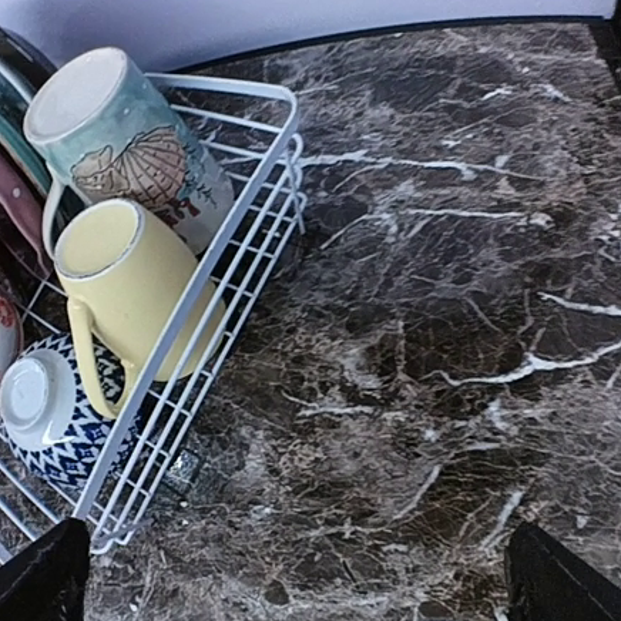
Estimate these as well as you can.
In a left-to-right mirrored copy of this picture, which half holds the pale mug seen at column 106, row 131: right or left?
Right.

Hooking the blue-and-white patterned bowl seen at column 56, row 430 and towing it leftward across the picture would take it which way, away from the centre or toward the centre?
Away from the centre.

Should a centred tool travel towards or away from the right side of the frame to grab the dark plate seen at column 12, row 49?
Away from.

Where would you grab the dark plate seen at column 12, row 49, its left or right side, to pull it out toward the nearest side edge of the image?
Left.

